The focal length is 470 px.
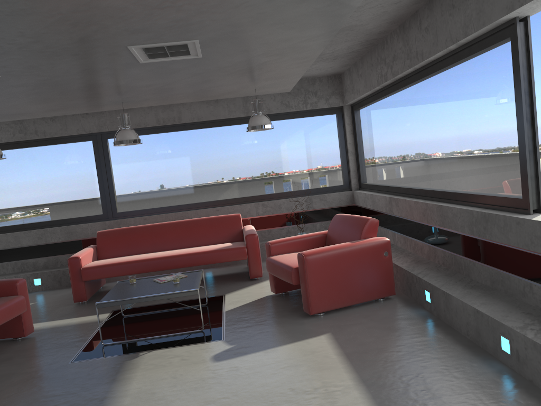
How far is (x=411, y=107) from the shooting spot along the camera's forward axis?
5.78 metres

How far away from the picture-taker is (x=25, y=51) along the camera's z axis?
3.53 metres

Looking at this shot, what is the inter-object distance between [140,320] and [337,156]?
15.0 feet

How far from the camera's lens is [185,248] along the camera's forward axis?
22.8 feet

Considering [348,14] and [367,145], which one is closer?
[348,14]

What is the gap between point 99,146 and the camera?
7884mm

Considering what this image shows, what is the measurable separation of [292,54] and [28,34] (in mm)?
2407

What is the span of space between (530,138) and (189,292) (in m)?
3.30

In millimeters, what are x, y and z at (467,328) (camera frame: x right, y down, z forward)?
(1596, 1015, 3788)

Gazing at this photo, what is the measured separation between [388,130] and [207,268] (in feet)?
11.9

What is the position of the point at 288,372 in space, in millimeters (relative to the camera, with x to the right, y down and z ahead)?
(139, 1290, 3569)

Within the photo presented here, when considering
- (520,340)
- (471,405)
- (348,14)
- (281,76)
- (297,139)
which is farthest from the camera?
(297,139)

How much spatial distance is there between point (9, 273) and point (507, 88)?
773cm

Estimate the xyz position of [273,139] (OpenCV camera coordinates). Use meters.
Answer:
(0.06, -1.12, 8.22)

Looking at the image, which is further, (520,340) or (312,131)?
(312,131)

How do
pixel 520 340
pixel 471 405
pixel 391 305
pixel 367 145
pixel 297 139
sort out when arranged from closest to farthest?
pixel 471 405 < pixel 520 340 < pixel 391 305 < pixel 367 145 < pixel 297 139

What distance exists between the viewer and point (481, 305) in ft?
12.0

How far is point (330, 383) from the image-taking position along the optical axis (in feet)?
10.9

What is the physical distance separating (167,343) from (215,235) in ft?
9.32

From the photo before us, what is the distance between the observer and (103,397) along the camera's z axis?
3516mm

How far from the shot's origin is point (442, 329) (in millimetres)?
4060

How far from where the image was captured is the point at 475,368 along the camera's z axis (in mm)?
3290

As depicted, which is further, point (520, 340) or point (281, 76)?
point (281, 76)
